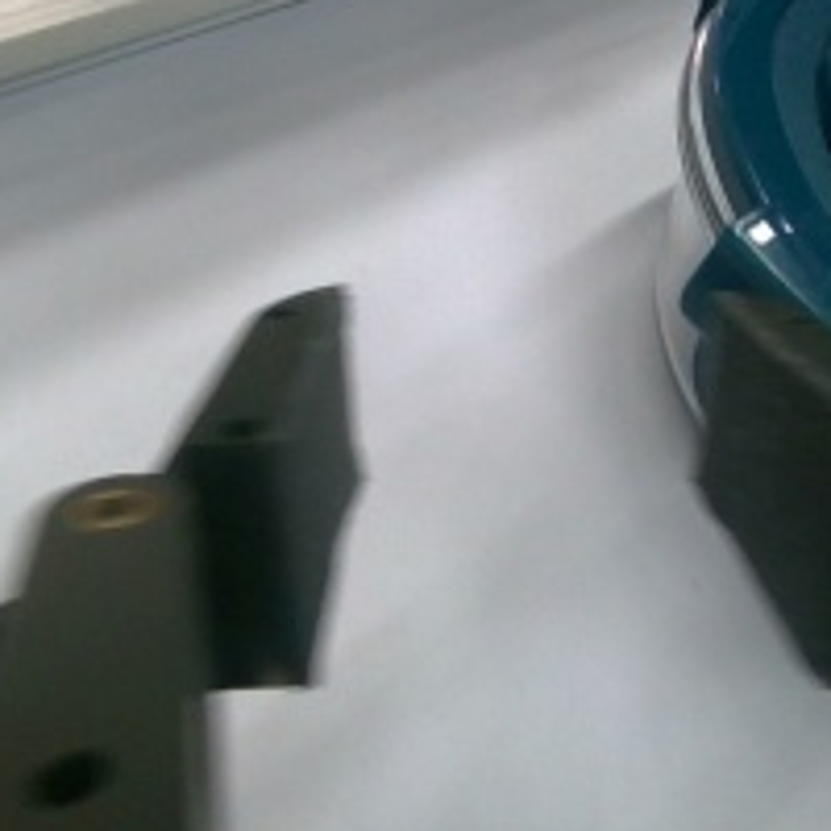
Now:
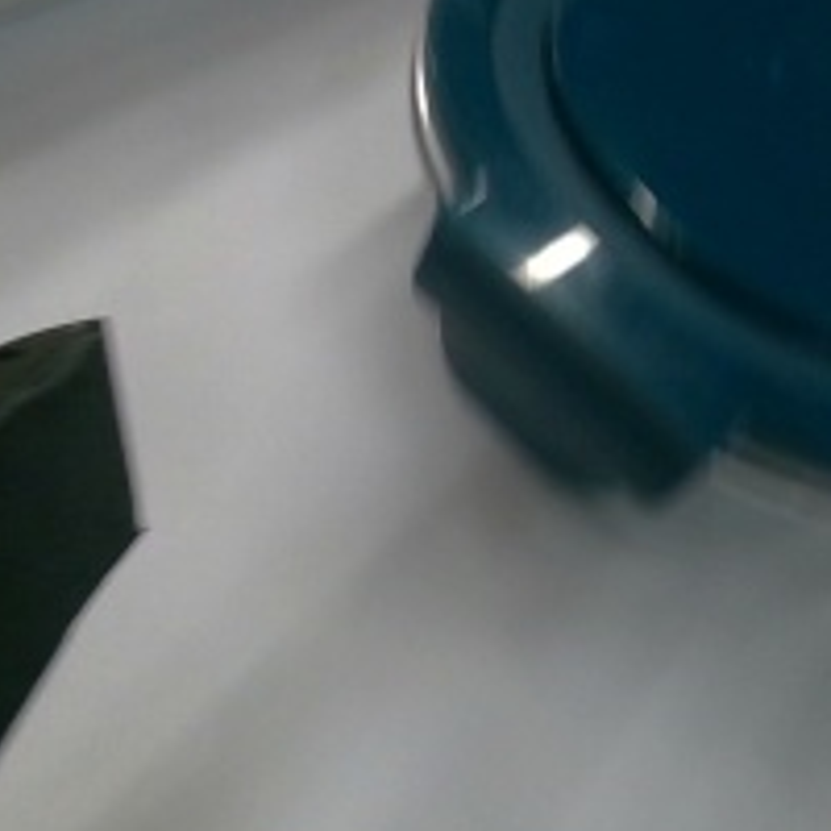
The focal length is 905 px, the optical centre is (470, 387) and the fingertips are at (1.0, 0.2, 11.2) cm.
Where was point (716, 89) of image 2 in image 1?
out of view
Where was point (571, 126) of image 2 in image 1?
out of view
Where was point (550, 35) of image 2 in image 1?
[828, 70]
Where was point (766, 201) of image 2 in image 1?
out of view
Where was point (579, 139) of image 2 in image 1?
out of view
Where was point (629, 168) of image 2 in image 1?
out of view
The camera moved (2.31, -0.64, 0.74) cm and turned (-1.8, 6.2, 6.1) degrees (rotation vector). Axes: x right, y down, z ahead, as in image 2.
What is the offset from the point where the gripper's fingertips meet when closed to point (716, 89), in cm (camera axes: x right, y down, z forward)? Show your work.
Same point in image 1: out of view, so can't triangulate
Depth ≈ 15.3 cm
Right of the camera = (x − centre x) × depth / focal length = (716 − 470) × 15.3 / 905 = 4.2 cm
Down from the camera = (y − centre y) × depth / focal length = (89 − 387) × 15.3 / 905 = -5.0 cm
From the fingertips = (right, down, depth) − fingertips = (4.2, -5.0, 15.3) − (1.0, 0.2, 11.2) = (3.2, -5.2, 4.1) cm
If I closed now, would that point be between the fingertips? no
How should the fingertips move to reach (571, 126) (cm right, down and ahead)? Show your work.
Same point in image 1: out of view, so can't triangulate
Depth ≈ 14.3 cm
Right of the camera = (x − centre x) × depth / focal length = (571 − 470) × 14.3 / 905 = 1.6 cm
Down from the camera = (y − centre y) × depth / focal length = (126 − 387) × 14.3 / 905 = -4.1 cm
From the fingertips = (right, down, depth) − fingertips = (1.6, -4.1, 14.3) − (1.0, 0.2, 11.2) = (0.6, -4.3, 3.1) cm
If I closed now, would that point be between the fingertips? no
